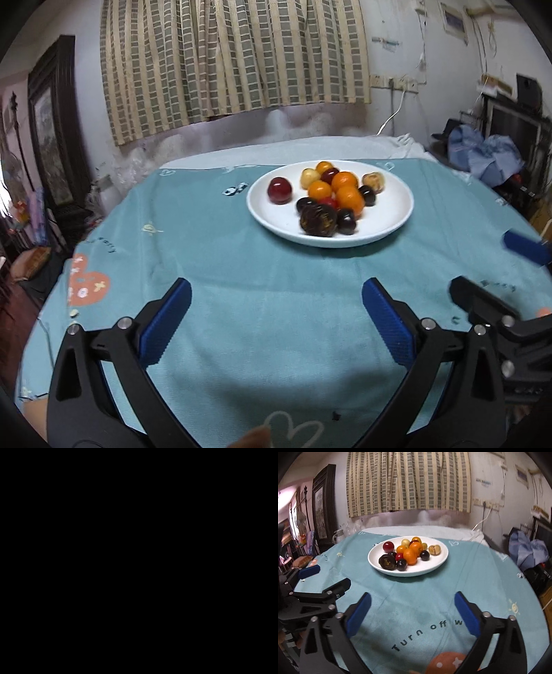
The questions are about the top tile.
Q: For a 6 centimetres opening, is the red apple at pixel [279, 190] narrow enough?
A) No
B) Yes
A: B)
Q: the depth at the tan fruit at pixel [374, 180]?
A) 32.5 centimetres
B) 14.2 centimetres
C) 9.4 centimetres
D) 21.5 centimetres
A: A)
